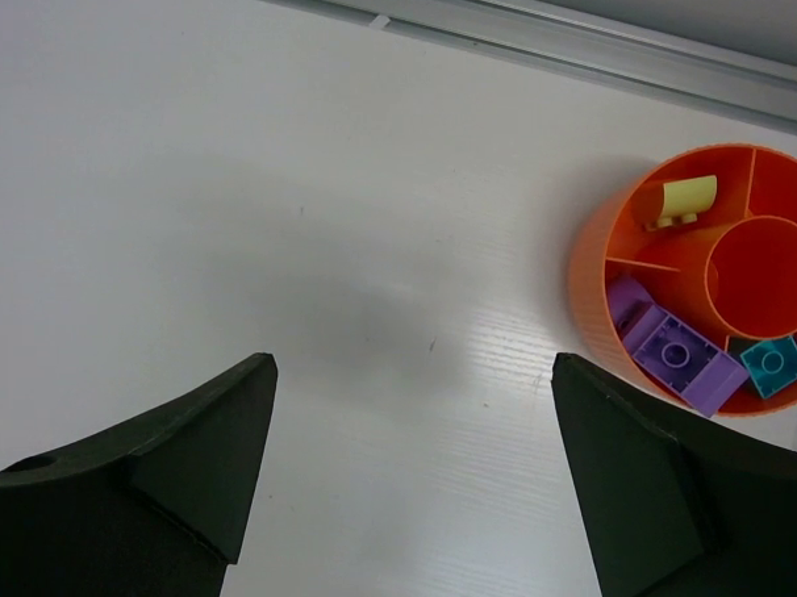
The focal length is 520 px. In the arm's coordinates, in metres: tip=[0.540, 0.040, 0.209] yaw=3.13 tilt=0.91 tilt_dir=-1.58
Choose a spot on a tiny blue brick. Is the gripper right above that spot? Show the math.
Tiny blue brick: pixel (773, 362)
Where the gripper would land: (418, 335)
Error right in the image: about 0.205 m
Error up in the image: about -0.015 m
Image right, in the arm's axes = (cos(yaw), sin(yaw)) = (cos(3.13), sin(3.13)) = (-1.000, 0.012)
Image up, in the arm's axes = (-sin(yaw), cos(yaw)) = (-0.012, -1.000)
Move = error right * image right + error up * image up = 0.205 * (-1.000, 0.012) + (-0.015) * (-0.012, -1.000) = (-0.205, 0.017) m
Target = tip + move = (0.540, 0.040) + (-0.205, 0.017) = (0.335, 0.057) m
Length of the move = sqrt((-0.205)^2 + 0.017^2) = 0.206 m
Lined up (within 0.02 m)? 0.206 >= 0.02, so no
